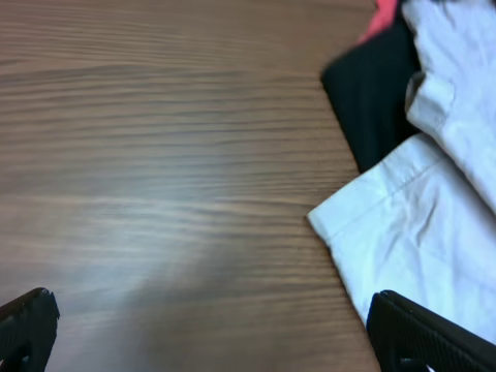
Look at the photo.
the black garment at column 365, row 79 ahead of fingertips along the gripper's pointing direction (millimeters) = 249
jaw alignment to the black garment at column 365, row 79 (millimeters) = right by 140, up by 32
